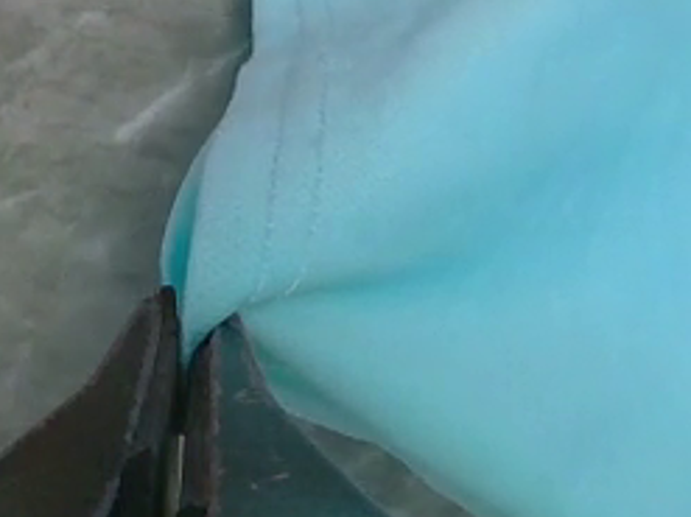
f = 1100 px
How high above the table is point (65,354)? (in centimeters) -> 0
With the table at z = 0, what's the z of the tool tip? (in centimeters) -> 10
